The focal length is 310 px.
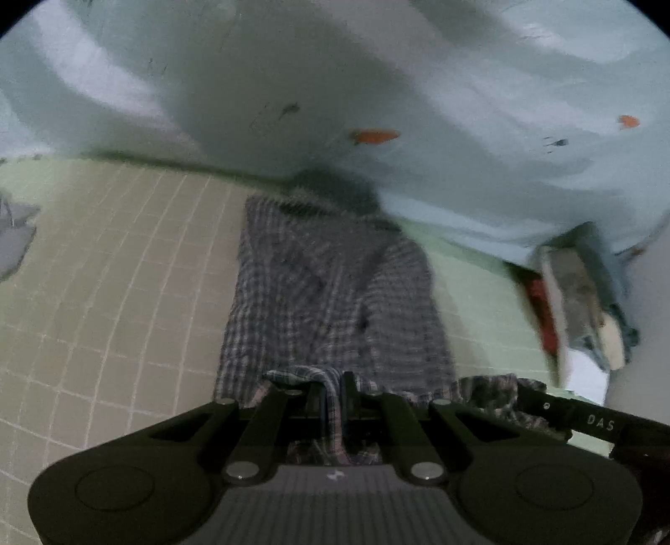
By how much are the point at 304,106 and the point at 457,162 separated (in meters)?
0.221

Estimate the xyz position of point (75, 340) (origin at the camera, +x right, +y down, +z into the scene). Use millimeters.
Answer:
(-237, 31, 216)

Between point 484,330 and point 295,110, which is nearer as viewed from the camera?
point 295,110

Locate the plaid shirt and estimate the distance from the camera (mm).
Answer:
(331,289), 317 mm

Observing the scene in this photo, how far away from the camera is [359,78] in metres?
0.288

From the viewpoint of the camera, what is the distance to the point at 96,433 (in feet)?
0.601

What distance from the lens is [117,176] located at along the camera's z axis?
357mm

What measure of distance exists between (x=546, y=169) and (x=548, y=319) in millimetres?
304

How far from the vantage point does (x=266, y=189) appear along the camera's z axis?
461 millimetres

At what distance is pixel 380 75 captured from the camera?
28.1 cm

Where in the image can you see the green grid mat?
(105,260)

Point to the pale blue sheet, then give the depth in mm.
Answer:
[419, 84], 287 mm

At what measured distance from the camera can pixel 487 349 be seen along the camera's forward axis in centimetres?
44.5

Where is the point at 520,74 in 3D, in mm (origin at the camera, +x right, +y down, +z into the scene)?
(231, -289, 259)

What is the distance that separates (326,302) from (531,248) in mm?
505

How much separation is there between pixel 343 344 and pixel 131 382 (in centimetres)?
19.1

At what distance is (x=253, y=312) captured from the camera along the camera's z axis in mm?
274

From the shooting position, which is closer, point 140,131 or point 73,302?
point 73,302

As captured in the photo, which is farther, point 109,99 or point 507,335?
point 507,335

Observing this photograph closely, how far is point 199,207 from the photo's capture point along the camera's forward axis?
38.3 cm
